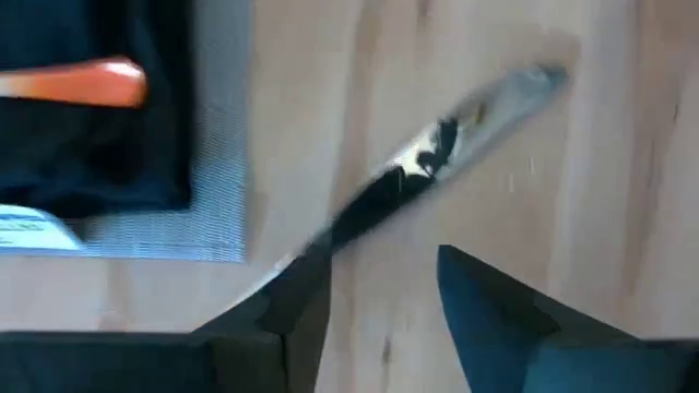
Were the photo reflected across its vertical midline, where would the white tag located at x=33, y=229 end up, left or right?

Right

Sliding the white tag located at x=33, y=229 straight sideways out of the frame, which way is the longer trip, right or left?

Right

